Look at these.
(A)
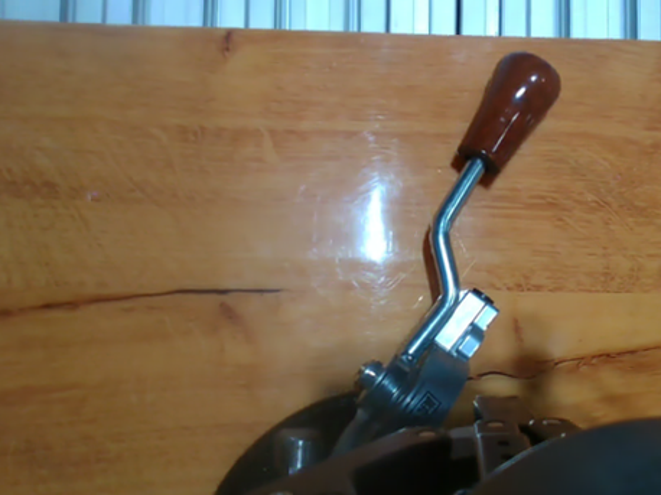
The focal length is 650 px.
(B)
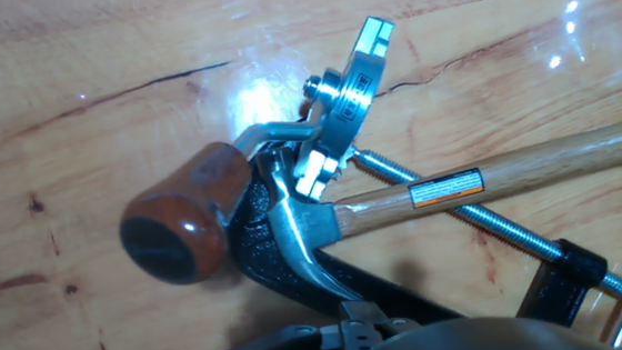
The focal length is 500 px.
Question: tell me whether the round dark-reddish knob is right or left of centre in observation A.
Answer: Right.

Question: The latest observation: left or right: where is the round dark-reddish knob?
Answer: Left.

